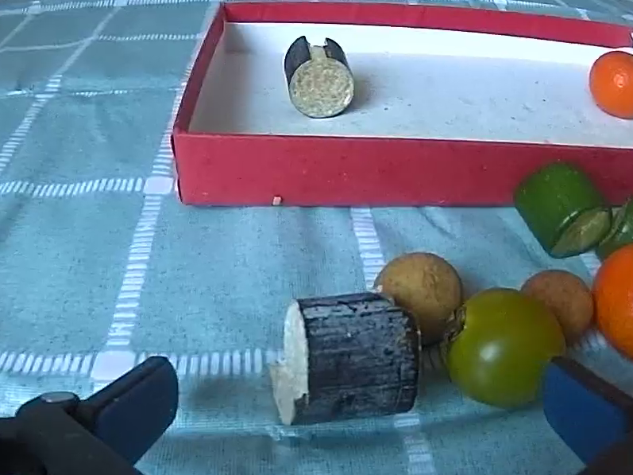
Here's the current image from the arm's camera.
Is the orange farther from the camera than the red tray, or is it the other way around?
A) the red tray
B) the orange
B
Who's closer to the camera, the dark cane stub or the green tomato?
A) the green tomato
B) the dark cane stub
A
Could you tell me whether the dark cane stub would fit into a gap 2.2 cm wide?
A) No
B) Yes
A
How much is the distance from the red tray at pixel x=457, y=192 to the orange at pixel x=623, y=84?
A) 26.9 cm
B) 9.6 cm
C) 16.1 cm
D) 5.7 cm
C
